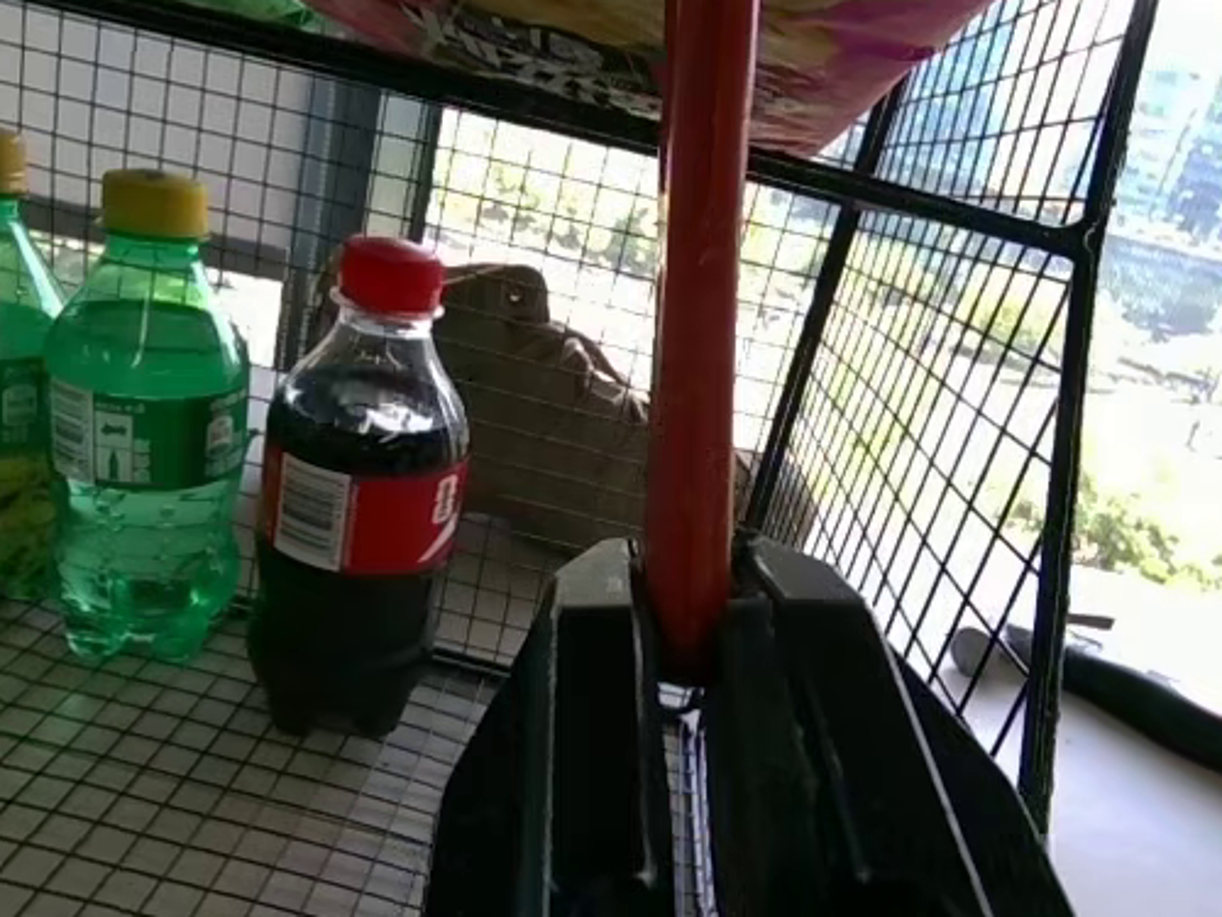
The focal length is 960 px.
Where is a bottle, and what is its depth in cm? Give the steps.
Location: (145, 360)
Edges: (147, 172), (147, 649)
Size in the image = 649 − 172 = 477 px
Real size ≈ 15.6 cm
Depth = focal length × real size ÷ size in the image = 960 × 15.6 ÷ 477 = 31.4 cm
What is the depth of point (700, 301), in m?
0.075
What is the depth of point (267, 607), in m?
0.299
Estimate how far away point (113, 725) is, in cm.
30.1
